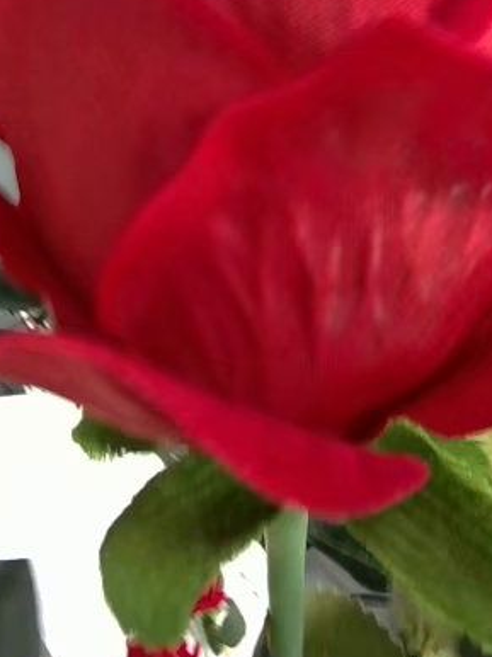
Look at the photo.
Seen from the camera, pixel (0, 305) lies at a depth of 2216 millimeters.
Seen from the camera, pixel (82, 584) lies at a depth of 692 millimeters.
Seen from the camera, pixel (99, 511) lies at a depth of 817 millimeters.
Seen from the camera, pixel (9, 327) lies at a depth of 2160 millimeters.
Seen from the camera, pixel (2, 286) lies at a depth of 2311 millimeters.
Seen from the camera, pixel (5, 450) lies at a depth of 755 millimeters.
